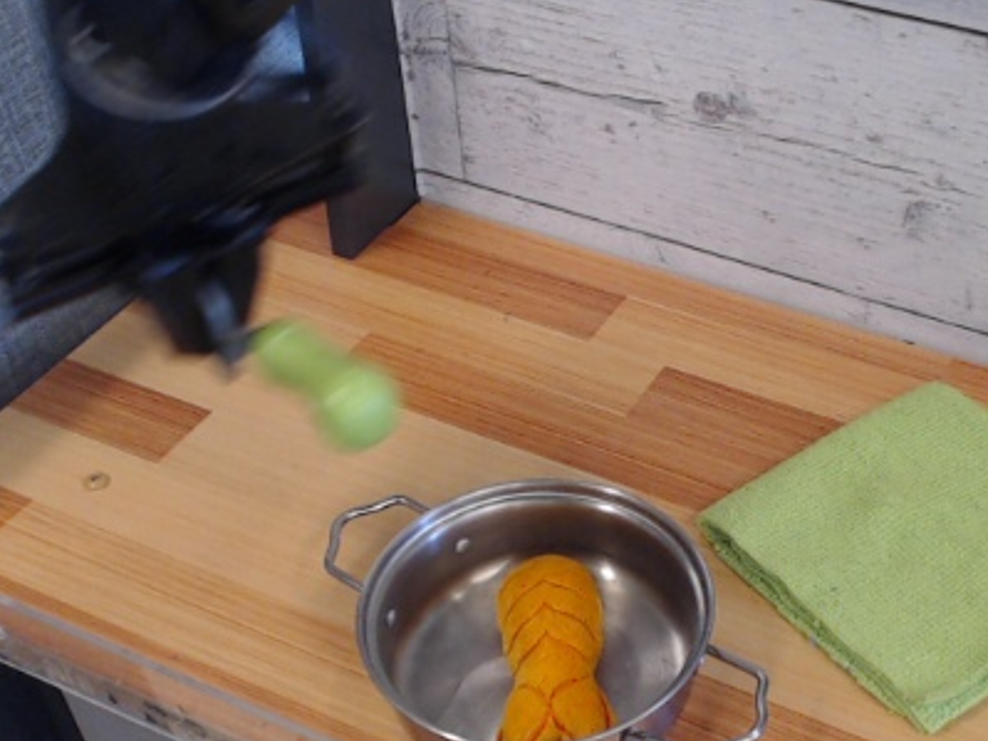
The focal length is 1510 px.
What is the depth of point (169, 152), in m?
0.36
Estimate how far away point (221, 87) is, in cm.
33.8
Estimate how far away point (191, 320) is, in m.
0.41
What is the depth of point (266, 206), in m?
0.40
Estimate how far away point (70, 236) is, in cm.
36.4
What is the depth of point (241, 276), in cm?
40.9
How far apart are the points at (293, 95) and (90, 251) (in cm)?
6.7
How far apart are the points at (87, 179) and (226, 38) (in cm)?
6.6
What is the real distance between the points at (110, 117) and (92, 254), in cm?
4.5
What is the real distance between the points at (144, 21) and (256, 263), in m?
0.10
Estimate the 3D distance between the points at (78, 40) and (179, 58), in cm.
2.8
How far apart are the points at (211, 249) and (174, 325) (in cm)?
2.3
